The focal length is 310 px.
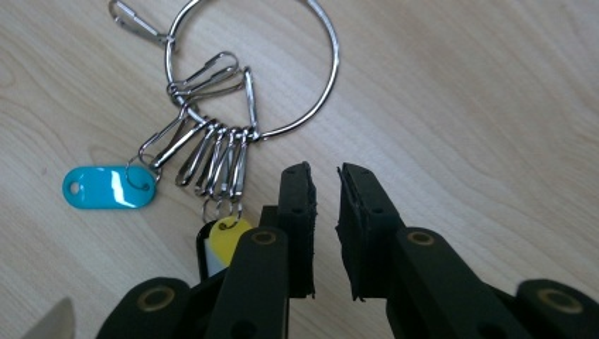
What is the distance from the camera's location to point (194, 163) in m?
0.15

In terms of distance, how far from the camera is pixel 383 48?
0.535 feet

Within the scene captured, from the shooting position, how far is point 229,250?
14.7 centimetres

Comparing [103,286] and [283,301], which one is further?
[103,286]

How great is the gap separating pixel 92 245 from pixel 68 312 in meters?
0.04

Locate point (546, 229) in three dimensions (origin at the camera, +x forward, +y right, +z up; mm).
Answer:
(164, 133, -33)

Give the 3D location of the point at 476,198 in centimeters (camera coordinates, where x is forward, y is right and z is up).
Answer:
(16.3, 9.5, -1.6)

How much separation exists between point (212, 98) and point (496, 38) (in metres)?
0.16

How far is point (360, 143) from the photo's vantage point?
0.16m

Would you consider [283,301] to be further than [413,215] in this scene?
No

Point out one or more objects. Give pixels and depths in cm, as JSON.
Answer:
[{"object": "clips", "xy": [215, 160], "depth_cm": 15.7}]

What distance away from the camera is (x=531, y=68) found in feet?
0.54

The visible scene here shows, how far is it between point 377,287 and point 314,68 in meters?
0.12

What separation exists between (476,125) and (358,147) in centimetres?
6.5

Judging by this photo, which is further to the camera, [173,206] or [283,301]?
[173,206]

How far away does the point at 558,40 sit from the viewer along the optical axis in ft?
0.54

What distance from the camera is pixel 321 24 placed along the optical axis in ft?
0.53

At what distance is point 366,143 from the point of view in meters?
0.16
